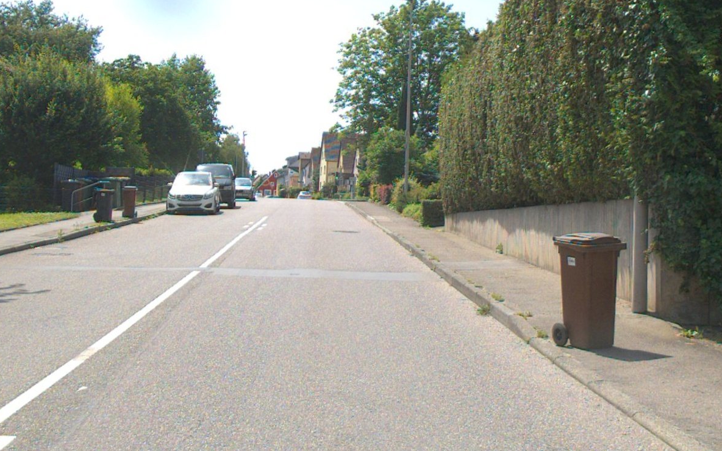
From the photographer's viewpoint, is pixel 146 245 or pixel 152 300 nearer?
pixel 152 300

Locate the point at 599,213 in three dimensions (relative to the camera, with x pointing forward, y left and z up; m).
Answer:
(12.48, -3.01, 0.14)

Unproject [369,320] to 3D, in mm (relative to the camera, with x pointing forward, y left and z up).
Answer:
(10608, -93, -966)

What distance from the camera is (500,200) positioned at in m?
18.9

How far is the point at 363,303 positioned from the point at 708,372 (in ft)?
16.6

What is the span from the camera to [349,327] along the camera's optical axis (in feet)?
32.8

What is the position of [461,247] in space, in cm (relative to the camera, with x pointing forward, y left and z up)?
(1949, -198, -42)

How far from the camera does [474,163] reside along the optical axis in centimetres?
2042

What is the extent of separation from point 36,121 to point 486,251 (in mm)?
23484

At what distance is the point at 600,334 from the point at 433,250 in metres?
10.2

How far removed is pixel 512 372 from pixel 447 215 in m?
18.2

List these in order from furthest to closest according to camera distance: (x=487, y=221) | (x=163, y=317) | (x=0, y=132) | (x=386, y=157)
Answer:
(x=386, y=157) → (x=0, y=132) → (x=487, y=221) → (x=163, y=317)

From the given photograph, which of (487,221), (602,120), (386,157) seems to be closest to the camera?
(602,120)

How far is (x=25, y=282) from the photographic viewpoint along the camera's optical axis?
13.4 metres

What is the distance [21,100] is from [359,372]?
31465mm

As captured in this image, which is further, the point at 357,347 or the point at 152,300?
the point at 152,300

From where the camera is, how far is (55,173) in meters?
37.3

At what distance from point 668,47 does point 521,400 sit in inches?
162

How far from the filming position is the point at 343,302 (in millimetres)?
12026

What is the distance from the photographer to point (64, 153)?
37.8m

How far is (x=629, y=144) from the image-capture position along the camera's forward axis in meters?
10.3

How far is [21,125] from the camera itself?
36023 mm

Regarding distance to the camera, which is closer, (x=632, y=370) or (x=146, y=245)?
(x=632, y=370)
